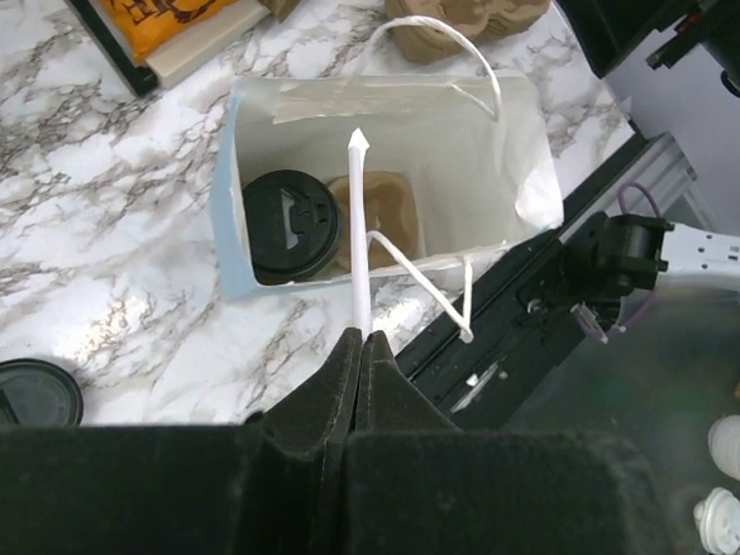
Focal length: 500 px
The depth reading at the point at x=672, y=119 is 0.747 m.
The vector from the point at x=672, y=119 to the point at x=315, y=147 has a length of 0.639 m.
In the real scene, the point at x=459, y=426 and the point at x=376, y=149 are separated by 0.340 m, point to point.
